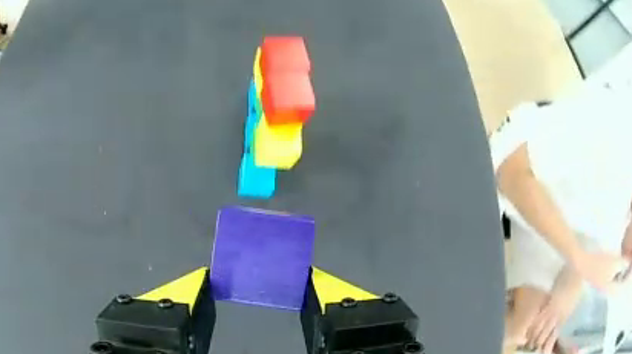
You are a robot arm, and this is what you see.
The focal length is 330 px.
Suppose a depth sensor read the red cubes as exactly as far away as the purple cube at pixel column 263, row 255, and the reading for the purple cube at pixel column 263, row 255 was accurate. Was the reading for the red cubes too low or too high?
too low

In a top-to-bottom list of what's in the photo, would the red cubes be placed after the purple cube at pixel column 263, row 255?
no

